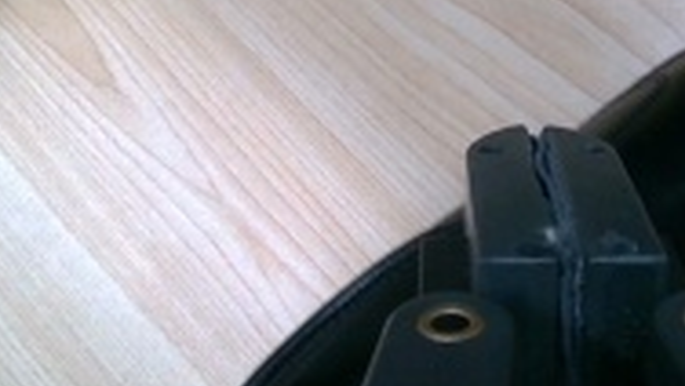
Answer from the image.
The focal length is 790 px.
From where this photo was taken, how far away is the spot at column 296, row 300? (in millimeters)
~231 mm

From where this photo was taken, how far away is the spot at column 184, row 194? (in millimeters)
~247 mm

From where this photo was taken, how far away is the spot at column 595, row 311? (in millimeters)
~76 mm

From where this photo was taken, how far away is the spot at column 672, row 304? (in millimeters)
~70 mm

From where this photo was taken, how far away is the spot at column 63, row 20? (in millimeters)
~270 mm

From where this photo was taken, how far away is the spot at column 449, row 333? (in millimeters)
~73 mm

